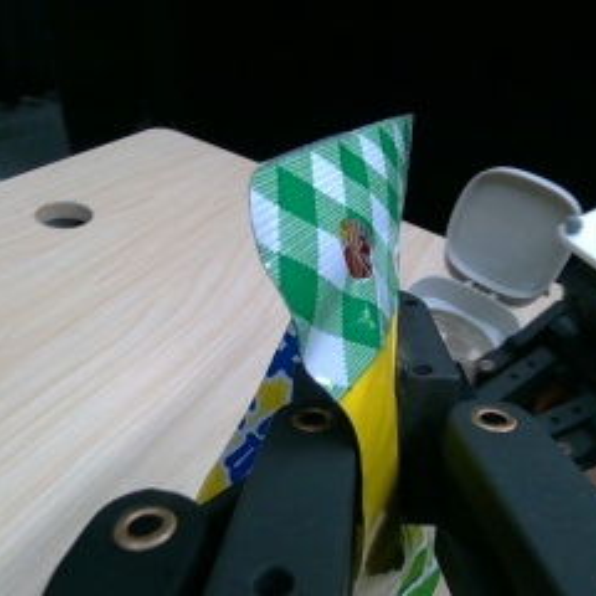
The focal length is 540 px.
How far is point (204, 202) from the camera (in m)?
0.574
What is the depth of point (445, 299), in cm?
35.5
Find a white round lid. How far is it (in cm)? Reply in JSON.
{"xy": [507, 254], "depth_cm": 34.8}
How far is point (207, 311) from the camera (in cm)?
43.7
